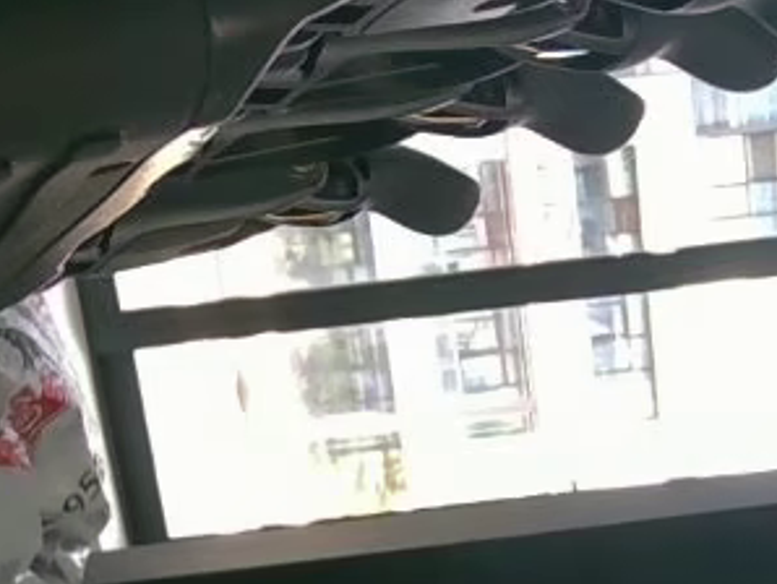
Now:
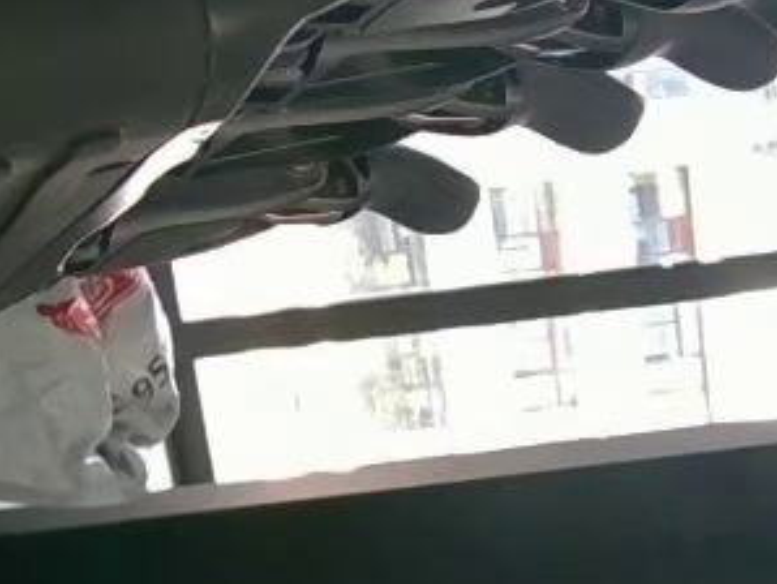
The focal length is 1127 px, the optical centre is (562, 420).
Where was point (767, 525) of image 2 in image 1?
out of view
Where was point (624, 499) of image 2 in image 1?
[556, 568]
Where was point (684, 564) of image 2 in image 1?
out of view
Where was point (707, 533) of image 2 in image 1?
out of view
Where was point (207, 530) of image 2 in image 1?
out of view
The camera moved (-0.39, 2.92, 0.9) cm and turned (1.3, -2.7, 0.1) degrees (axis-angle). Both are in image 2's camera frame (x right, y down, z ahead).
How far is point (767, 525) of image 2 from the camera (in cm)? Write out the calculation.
Same point in image 1: out of view, so can't triangulate
Depth by eye ≈ 32.9 cm
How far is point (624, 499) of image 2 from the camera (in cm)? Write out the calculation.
Same point in image 1: (556, 568)
Lens distortion: small
Without the rotation = (556, 568) rotated by (-1.3, 2.7, -0.1) degrees = (609, 594)
Shift in y = 594 − 499 = 95 px
Pixels from centre = 594 − 420 = 174 px
Depth = (focal length × move down − pixels from centre × move ahead) / shift = (1127 × 2.92 − 174 × 0.9) / 95 = (3290.84 − 156.6) / 95 = 3134.24 / 95 = 33.0 cm
